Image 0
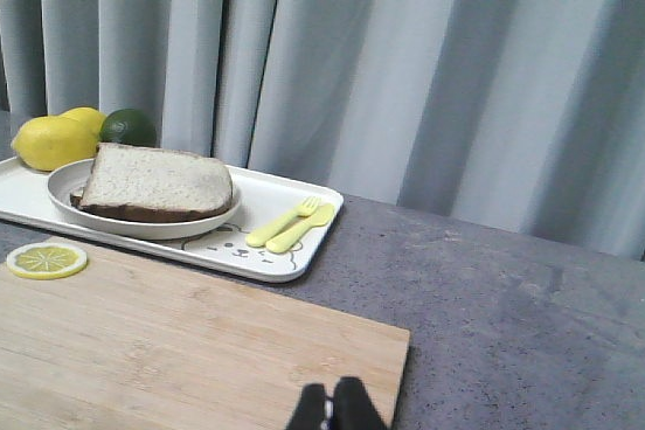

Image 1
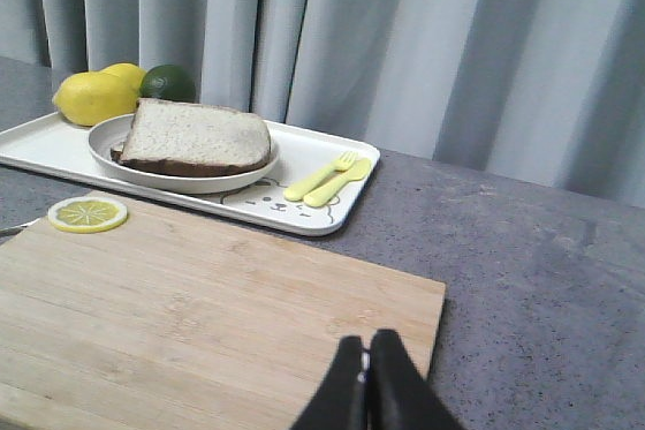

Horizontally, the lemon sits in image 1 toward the left.
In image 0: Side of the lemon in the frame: left.
